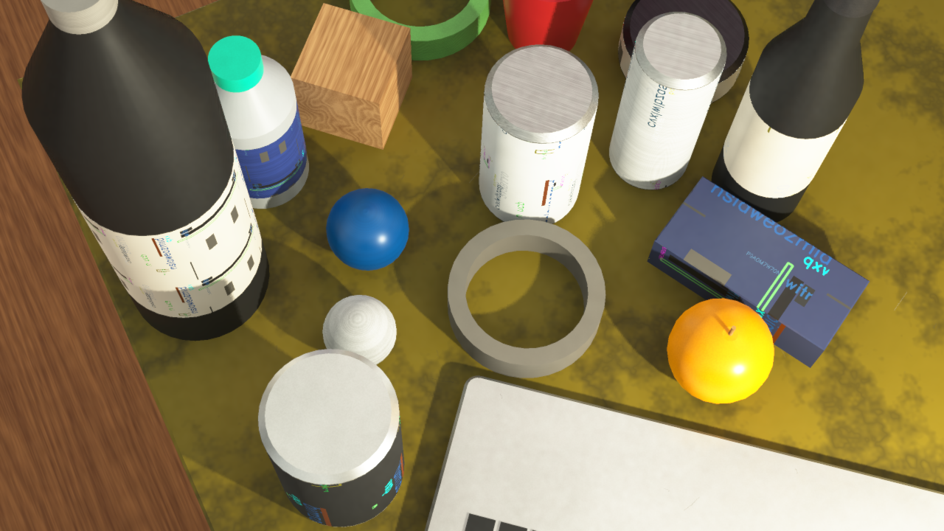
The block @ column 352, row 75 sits 81.4 cm from the camera.
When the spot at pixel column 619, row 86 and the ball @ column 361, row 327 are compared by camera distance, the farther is the spot at pixel column 619, row 86.
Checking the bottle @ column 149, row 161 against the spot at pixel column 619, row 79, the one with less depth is the bottle @ column 149, row 161.
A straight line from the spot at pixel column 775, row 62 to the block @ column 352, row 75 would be 26.3 cm long.
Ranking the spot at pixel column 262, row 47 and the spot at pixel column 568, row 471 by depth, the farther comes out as the spot at pixel column 262, row 47.
